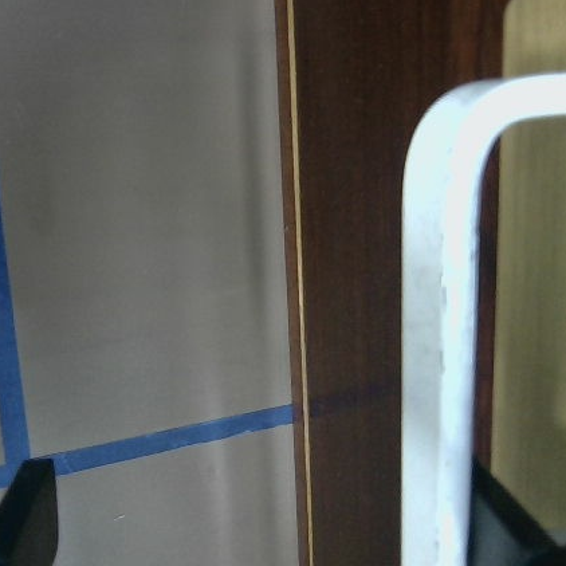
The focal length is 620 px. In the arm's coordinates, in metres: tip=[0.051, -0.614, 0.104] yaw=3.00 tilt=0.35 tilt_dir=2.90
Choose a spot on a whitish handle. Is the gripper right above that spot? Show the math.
Whitish handle: pixel (455, 136)
Going straight down, the gripper lands at: (134, 348)
Offset right in the image ≈ 0.026 m
Offset up in the image ≈ 0.084 m
Image right, in the arm's axes = (cos(yaw), sin(yaw)) = (cos(3.00), sin(3.00)) = (-0.990, 0.141)
Image up, in the arm's axes = (-sin(yaw), cos(yaw)) = (-0.141, -0.990)
Move = offset right × image right + offset up × image up = 0.026 × (-0.990, 0.141) + 0.084 × (-0.141, -0.990) = (-0.038, -0.079) m
Target = tip + move = (0.051, -0.614) + (-0.038, -0.079) = (0.013, -0.693) m
Distance to move = √((-0.038)² + (-0.079)²) = 0.088 m
Lined up (within 0.02 m)? 0.088 ≥ 0.02, so no
